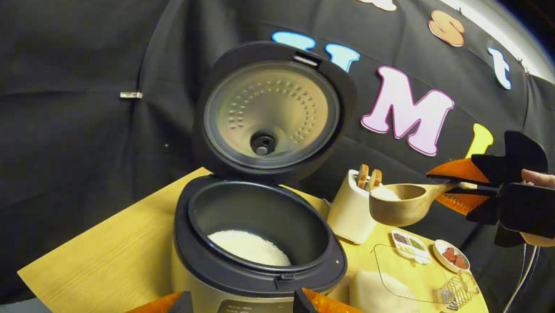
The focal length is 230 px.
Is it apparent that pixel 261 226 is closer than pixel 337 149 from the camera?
Yes

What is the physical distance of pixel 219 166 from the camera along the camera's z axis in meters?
0.357

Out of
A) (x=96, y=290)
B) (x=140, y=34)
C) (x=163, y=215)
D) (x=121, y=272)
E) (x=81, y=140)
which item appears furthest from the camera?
(x=140, y=34)

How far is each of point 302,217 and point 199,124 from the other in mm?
228

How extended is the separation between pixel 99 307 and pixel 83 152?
2.170 ft

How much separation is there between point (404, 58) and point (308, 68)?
729mm

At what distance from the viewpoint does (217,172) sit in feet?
1.199

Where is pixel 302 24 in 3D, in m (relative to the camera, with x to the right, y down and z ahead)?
(0.117, -0.593, 0.759)

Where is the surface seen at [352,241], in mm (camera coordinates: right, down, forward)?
(215, 253, 563)

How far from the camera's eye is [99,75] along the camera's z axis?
1.864ft

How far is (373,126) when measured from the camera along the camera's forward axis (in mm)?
795

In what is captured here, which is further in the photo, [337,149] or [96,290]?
[337,149]

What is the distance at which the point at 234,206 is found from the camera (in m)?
0.365

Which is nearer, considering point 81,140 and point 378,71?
point 81,140

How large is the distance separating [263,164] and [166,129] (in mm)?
633

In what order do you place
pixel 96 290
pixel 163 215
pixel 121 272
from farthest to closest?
pixel 163 215
pixel 121 272
pixel 96 290

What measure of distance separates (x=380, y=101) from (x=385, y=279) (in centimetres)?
67.2

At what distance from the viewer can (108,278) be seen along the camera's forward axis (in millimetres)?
217

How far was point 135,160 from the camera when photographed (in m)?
0.813

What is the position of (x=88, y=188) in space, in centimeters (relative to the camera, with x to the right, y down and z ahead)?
(-69.5, 10.3, 62.7)

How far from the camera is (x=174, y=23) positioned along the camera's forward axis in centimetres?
76.2

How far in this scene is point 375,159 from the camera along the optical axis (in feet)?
2.662

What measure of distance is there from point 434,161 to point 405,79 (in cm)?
38.0
